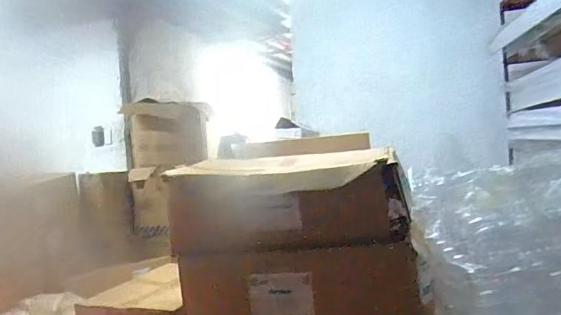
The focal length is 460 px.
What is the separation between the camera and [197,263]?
116.5 centimetres

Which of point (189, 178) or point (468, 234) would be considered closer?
point (468, 234)

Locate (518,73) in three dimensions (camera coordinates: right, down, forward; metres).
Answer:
(1.275, -0.451, 2.483)

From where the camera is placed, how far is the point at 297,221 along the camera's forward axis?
107.5 cm

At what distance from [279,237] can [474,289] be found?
1.434ft

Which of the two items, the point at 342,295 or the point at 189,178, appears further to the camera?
the point at 189,178

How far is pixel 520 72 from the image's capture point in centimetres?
245.0

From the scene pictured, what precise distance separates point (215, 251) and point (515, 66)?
83.29 inches

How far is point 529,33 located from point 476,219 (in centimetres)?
175.9

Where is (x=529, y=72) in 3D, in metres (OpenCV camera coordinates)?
(1.269, -0.431, 2.354)

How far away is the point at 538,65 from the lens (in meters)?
2.245

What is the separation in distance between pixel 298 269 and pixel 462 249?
1.185 ft

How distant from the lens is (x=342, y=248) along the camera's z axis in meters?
1.055

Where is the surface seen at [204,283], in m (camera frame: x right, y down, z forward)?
(-0.191, 0.317, 1.157)

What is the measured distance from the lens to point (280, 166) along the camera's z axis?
134.1 cm

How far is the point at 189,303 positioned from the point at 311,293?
1.057 ft

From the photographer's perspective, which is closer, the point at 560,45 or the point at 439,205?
the point at 439,205

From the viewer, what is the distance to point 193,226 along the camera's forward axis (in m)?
1.171

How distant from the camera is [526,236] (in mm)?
947

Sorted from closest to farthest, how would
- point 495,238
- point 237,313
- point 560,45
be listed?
point 495,238 → point 237,313 → point 560,45

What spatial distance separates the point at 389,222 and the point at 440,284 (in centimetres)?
18.4

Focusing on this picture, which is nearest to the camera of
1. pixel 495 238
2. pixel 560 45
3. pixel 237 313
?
pixel 495 238

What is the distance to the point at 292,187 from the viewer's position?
3.519ft
